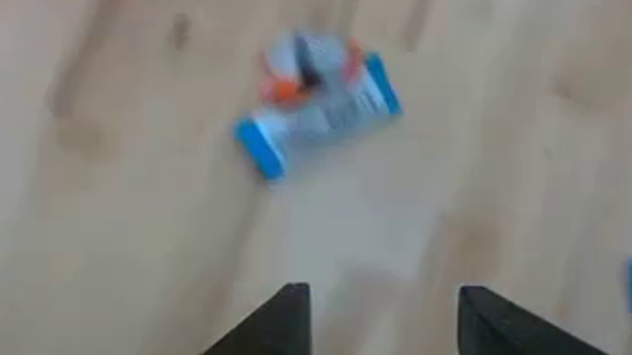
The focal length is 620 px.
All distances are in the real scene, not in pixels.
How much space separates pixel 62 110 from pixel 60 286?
9.2cm

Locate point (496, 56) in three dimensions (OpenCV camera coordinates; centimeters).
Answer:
(11.0, -7.3, 37.6)

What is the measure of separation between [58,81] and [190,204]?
0.313 feet

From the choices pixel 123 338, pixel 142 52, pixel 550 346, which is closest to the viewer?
pixel 550 346

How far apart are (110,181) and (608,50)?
1.016 feet

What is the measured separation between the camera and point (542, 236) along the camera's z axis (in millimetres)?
362

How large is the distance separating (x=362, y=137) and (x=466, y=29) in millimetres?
94

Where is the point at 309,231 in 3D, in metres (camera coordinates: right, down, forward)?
(-0.004, 0.030, 0.341)

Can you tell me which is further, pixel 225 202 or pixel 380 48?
pixel 380 48

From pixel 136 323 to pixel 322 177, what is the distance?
125mm

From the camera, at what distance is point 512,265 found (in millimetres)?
356

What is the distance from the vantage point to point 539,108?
0.375 meters

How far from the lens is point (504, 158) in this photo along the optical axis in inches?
14.42

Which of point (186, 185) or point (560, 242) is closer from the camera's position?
point (186, 185)

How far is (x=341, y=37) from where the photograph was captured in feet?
1.190

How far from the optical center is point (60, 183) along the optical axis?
0.326 metres

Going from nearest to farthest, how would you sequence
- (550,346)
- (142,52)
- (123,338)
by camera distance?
1. (550,346)
2. (123,338)
3. (142,52)

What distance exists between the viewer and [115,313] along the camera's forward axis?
1.047ft

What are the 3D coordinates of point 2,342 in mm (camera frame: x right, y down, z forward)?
(-156, 82, 309)

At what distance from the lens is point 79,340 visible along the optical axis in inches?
12.38

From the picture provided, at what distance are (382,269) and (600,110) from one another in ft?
0.563

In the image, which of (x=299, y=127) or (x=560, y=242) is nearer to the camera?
(x=299, y=127)

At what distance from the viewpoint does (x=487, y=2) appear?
381mm
